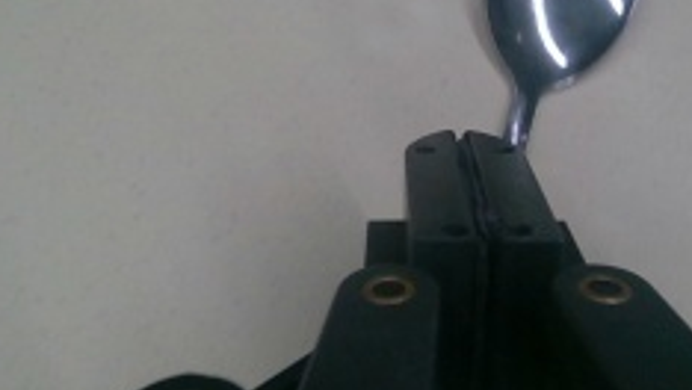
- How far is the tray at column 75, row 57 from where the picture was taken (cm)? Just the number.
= 14.3
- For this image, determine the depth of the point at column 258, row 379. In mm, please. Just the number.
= 119
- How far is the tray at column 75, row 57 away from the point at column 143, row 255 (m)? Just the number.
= 0.049
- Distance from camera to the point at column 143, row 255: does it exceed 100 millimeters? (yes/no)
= Yes.
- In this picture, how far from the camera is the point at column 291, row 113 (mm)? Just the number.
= 140
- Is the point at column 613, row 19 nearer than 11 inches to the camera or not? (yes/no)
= Yes.
